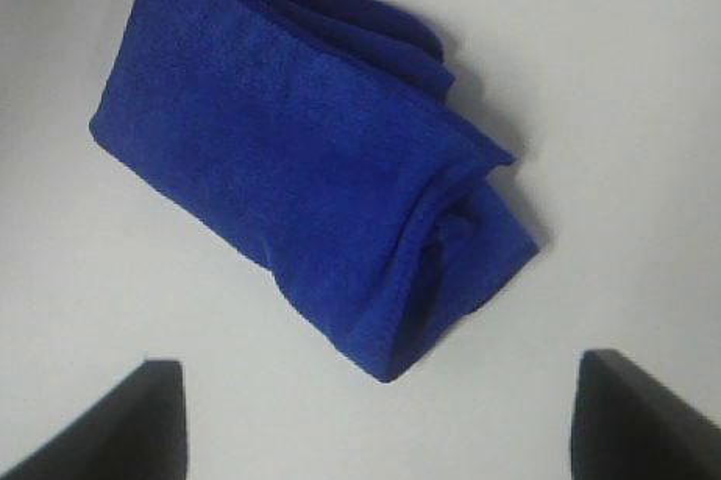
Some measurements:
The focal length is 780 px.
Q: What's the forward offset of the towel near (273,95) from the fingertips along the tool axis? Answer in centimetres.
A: Approximately 18.9 centimetres.
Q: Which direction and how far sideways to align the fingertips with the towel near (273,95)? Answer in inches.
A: Approximately 1.3 inches left.
